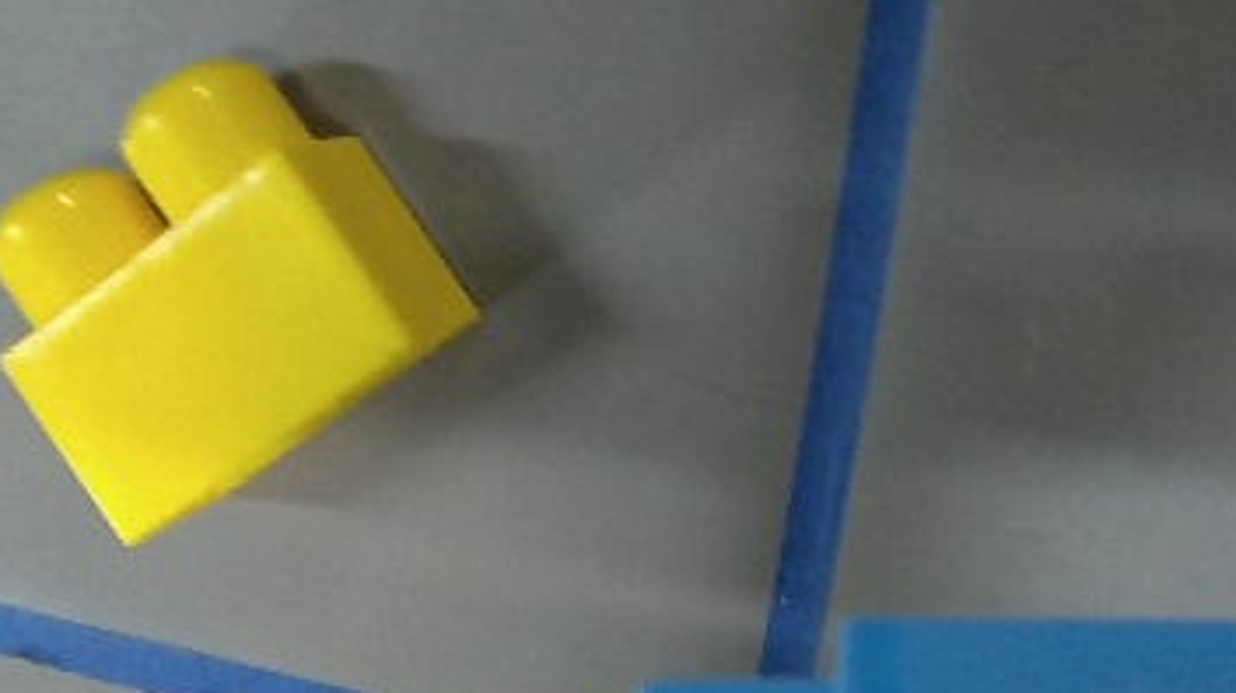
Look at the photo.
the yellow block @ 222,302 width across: 0.07 m
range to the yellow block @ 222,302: 0.26 m
